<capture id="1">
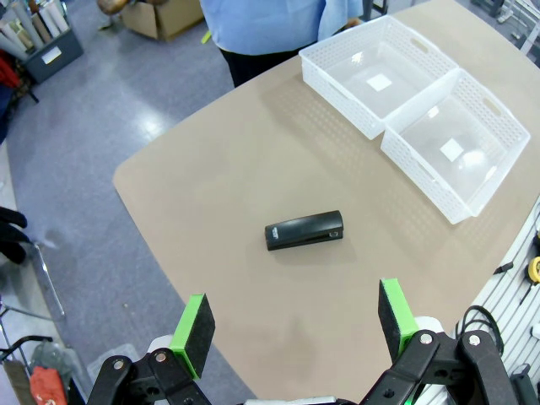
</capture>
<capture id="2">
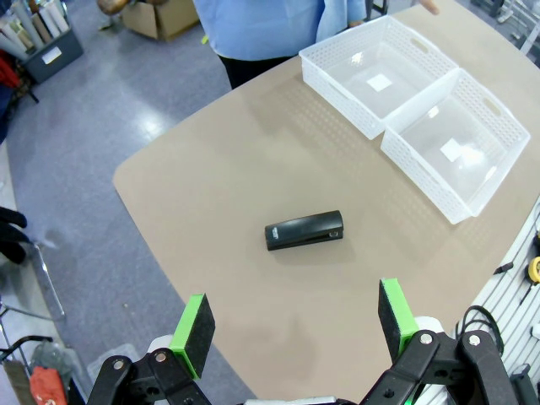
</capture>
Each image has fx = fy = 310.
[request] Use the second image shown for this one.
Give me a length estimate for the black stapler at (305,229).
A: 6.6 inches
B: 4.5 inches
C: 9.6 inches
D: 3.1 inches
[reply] B
